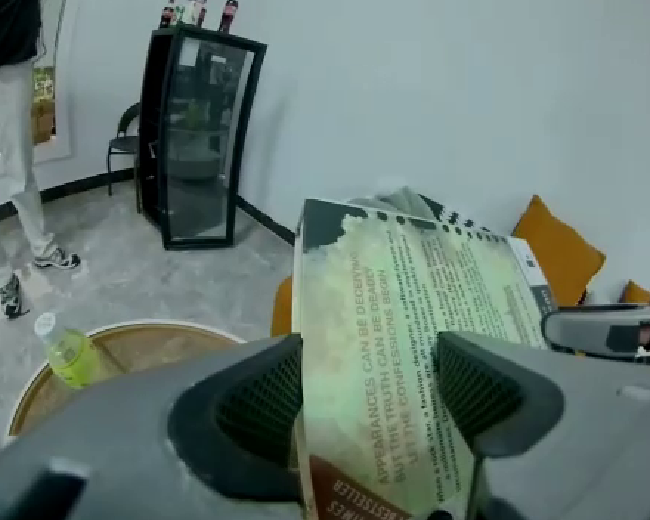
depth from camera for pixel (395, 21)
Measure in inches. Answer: 22.4
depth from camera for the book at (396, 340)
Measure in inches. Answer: 3.9
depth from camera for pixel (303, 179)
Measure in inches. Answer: 46.2
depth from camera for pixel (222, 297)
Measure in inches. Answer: 41.1
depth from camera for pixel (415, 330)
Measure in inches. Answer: 4.0
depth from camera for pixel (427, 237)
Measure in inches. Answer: 4.6
